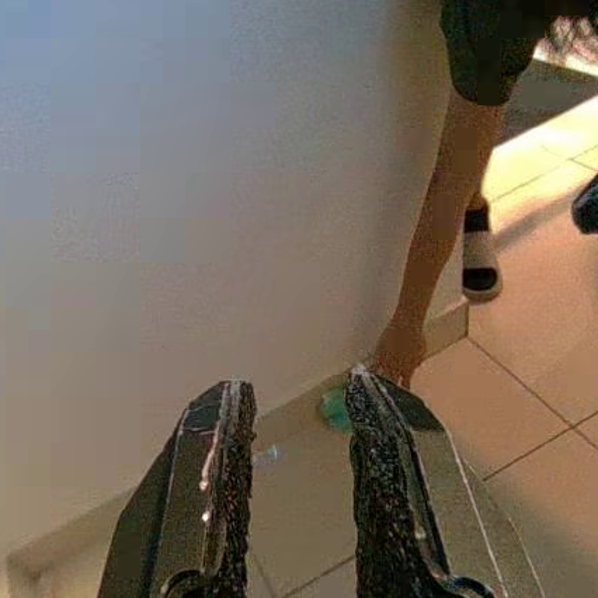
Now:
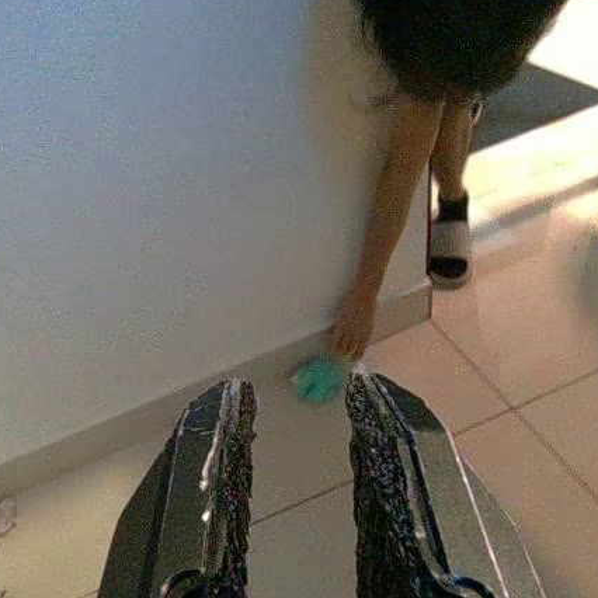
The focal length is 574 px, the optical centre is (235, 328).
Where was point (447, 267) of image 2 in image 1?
[477, 280]
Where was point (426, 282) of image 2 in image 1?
[462, 299]
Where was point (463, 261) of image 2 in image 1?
[493, 272]
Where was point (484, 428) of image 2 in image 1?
[545, 452]
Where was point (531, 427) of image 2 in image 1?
[594, 447]
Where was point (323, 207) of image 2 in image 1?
[360, 235]
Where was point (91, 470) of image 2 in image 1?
hidden
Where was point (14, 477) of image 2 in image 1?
[49, 549]
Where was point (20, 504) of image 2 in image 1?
[58, 580]
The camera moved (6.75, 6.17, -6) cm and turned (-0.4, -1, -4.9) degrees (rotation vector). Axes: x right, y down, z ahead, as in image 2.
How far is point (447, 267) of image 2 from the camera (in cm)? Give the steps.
In image 1: (477, 280)
Lens distortion: small
With the camera's turn undone = (477, 280) rotated by (0.4, 1, 4.9) degrees = (492, 297)
Disparity in x = 492 - 447 = 45 px
Pixels from centre = 492 - 235 = 257 px
Depth = (focal length * move right - pixels from centre * move ahead) / disparity = (574 * 6.75 - 257 * (-6)) / 45 = (3874.5 - (-1542)) / 45 = 5416.5 / 45 = 120.4 cm
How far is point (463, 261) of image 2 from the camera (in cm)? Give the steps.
In image 1: (493, 272)
Lens distortion: small
With the camera's turn undone = (493, 272) rotated by (0.4, 1, 4.9) degrees = (509, 290)
Disparity in x = 509 - 463 = 46 px
Pixels from centre = 509 - 235 = 274 px
Depth = (focal length * move right - pixels from centre * move ahead) / disparity = (574 * 6.75 - 274 * (-6)) / 46 = (3874.5 - (-1644)) / 46 = 5518.5 / 46 = 120.0 cm
